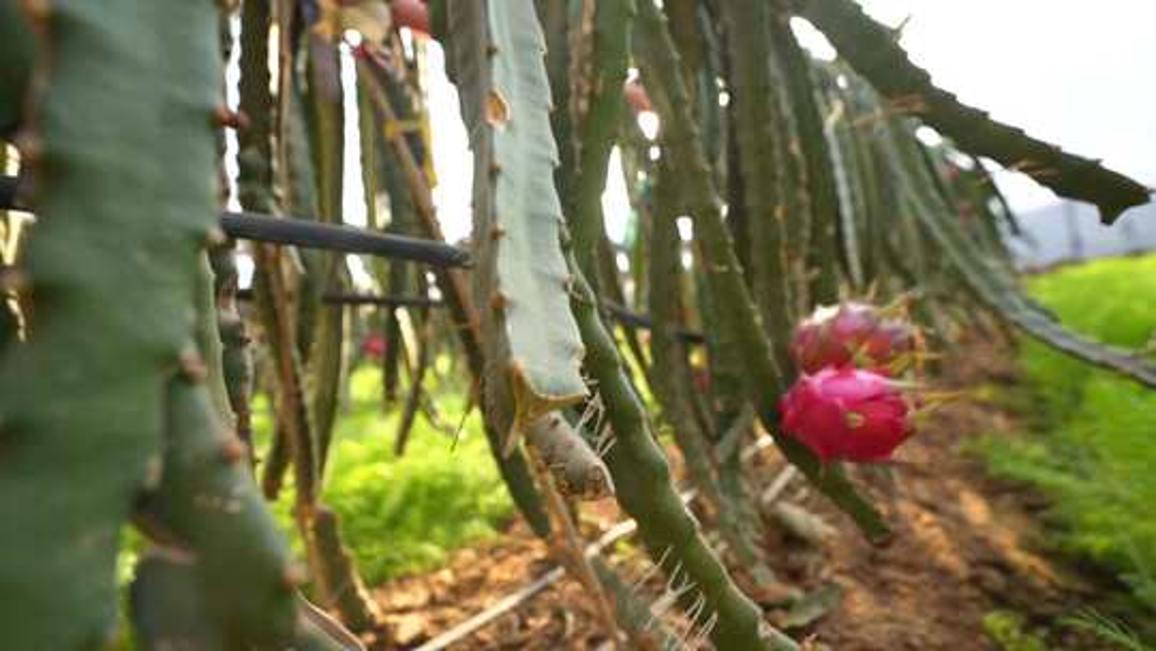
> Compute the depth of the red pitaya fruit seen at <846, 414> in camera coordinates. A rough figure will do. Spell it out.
One hundred two centimetres.
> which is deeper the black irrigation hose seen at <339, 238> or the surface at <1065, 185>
The surface at <1065, 185>.
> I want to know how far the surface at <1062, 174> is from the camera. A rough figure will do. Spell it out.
Ninety-nine centimetres.
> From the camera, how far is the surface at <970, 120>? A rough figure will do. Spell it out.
One hundred centimetres.
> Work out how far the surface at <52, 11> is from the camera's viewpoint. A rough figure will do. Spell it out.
Fifty-seven centimetres.
